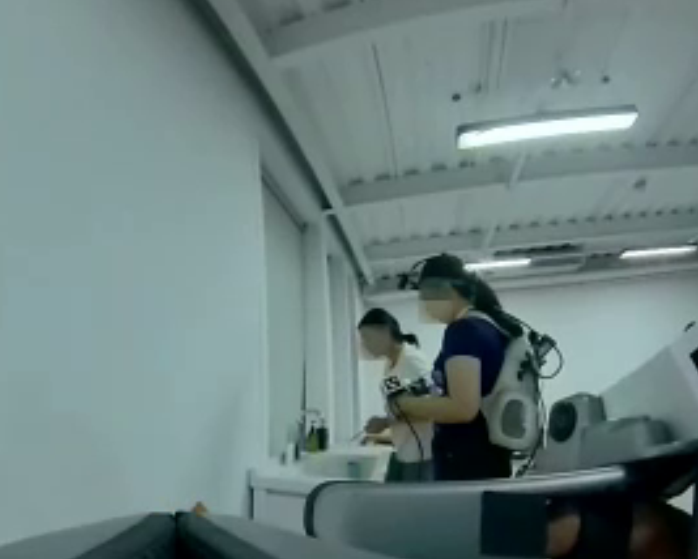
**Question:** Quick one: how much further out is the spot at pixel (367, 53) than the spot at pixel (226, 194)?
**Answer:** 0.73 m.

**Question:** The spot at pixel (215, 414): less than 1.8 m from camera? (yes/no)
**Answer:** Yes.

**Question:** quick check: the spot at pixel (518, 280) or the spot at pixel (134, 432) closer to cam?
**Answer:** The spot at pixel (134, 432).

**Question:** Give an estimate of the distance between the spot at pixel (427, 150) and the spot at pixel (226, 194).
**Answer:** 2.39 m.

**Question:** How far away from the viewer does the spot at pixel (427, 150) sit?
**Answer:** 3.56 m.

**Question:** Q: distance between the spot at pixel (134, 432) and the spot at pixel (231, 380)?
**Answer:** 0.63 m.

